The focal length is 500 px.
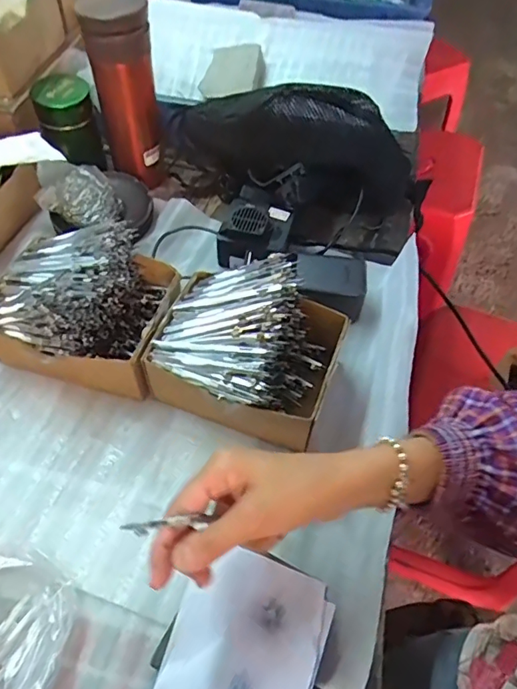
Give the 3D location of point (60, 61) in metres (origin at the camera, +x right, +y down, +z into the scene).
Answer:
(-0.245, -0.351, 0.620)

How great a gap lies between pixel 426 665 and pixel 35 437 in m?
0.420

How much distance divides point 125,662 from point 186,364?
0.226 m

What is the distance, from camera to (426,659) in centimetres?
47.5

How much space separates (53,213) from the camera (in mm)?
573

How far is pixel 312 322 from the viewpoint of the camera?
1.606ft

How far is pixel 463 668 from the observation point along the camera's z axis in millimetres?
443

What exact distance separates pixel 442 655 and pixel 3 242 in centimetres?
63.1

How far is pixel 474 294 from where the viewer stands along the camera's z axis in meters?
1.384

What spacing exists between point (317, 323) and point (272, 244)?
116 millimetres

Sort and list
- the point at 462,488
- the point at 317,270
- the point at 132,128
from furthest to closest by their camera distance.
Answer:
the point at 132,128
the point at 317,270
the point at 462,488

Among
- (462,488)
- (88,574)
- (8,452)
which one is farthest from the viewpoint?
(8,452)

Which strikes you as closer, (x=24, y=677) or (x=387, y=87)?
(x=24, y=677)

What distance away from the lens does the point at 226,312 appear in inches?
17.31

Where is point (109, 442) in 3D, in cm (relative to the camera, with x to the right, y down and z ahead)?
(-13.5, 8.9, 45.5)

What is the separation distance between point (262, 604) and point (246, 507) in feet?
0.383

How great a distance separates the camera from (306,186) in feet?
1.910

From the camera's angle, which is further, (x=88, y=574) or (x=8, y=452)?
(x=8, y=452)

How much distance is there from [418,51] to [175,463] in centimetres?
57.7

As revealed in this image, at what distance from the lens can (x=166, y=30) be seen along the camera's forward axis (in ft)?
2.185

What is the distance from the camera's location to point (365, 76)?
0.645 metres

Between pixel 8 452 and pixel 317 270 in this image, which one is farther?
pixel 317 270

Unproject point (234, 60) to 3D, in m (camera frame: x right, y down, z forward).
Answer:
(-0.030, -0.351, 0.619)
